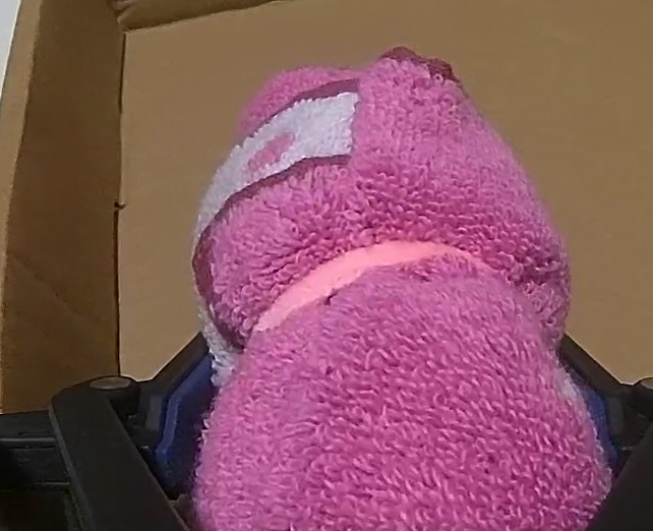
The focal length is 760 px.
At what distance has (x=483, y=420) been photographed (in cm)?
8.6

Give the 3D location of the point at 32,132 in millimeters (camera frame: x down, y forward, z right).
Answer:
(-30, 169, -69)

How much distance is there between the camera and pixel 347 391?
89 millimetres

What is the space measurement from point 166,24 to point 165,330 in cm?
11.4

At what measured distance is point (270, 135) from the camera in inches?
5.02

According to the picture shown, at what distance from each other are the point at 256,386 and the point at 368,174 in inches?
1.50

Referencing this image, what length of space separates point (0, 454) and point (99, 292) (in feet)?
0.286

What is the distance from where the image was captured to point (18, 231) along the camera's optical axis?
0.499ft

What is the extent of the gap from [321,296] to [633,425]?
4.6 centimetres

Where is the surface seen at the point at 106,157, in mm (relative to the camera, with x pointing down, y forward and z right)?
(-29, 209, -62)

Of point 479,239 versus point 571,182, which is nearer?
point 479,239

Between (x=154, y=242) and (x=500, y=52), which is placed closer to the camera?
(x=154, y=242)

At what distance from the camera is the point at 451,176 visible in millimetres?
115

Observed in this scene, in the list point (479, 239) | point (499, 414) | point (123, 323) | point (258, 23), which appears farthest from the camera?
point (258, 23)

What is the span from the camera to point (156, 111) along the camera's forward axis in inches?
8.92

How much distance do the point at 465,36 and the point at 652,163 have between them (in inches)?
2.83

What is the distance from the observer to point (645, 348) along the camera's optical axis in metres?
0.172

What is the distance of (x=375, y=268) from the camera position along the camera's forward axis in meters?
0.108

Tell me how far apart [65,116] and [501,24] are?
0.447ft

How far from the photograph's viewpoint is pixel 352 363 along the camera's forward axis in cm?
9.2

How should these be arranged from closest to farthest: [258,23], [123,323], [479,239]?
[479,239]
[123,323]
[258,23]

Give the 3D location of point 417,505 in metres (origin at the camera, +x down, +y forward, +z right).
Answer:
(0.026, 0.080, 0.009)

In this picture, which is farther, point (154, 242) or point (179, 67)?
point (179, 67)
